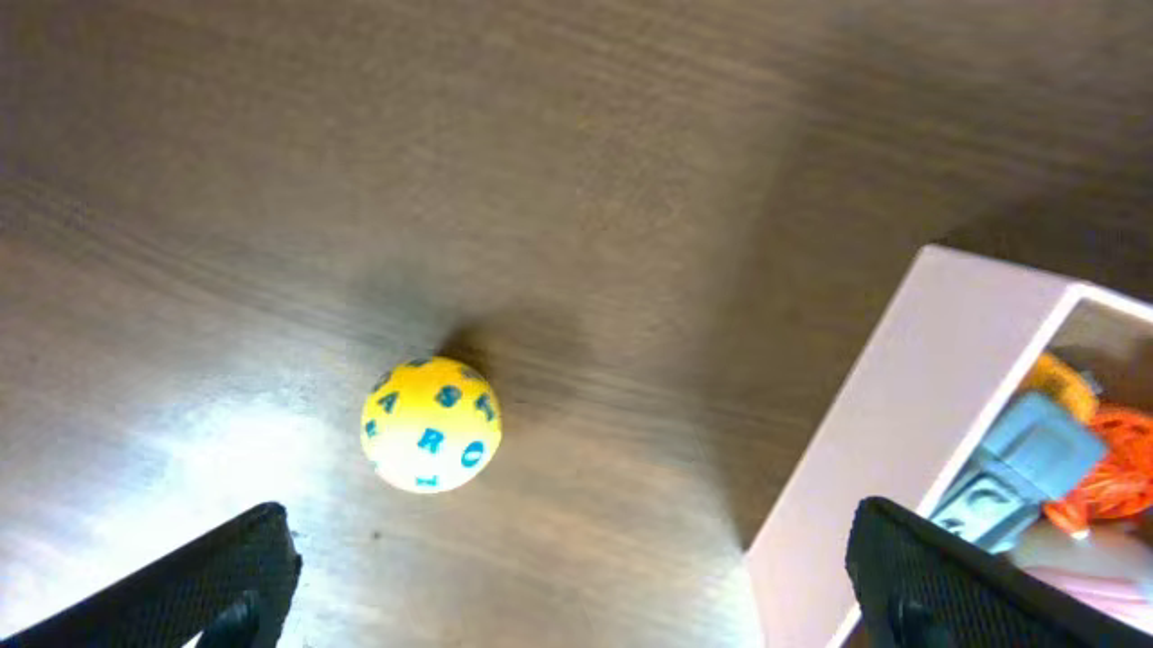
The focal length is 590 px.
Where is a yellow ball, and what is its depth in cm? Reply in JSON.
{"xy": [429, 420], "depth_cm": 26.2}
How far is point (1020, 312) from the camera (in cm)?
18.5
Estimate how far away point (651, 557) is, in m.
0.327
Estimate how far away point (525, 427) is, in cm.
32.1
